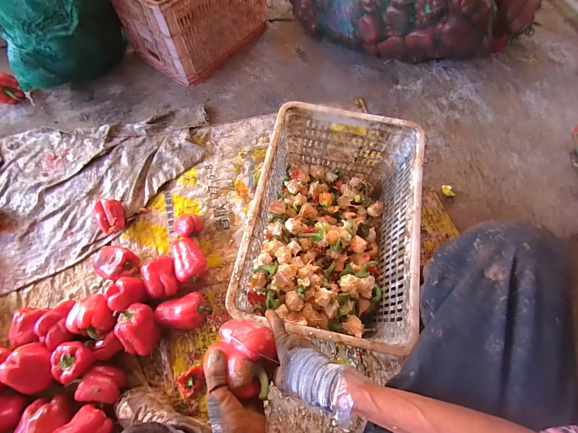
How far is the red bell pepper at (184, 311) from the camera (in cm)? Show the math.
Edges: (156, 322), (206, 305)
Actual span ≈ 14.0 cm
Apparent span = √((206 − 156)² + (322 − 305)²) = 53 px
Focal length ≈ 270 px
Distance = focal length × actual span / apparent span = 270 × 14.0 / 53 = 71.3 cm
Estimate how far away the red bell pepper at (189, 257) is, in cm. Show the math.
Edges: (184, 237), (194, 279)
Actual span ≈ 12.6 cm
Apparent span = √((194 − 184)² + (279 − 237)²) = 43 px
Distance = focal length × actual span / apparent span = 270 × 12.6 / 43 = 79.1 cm
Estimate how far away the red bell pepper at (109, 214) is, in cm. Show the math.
Edges: (109, 199), (109, 234)
Actual span ≈ 10.5 cm
Apparent span = 234 − 199 = 35 px
Distance = focal length × actual span / apparent span = 270 × 10.5 / 35 = 81.0 cm
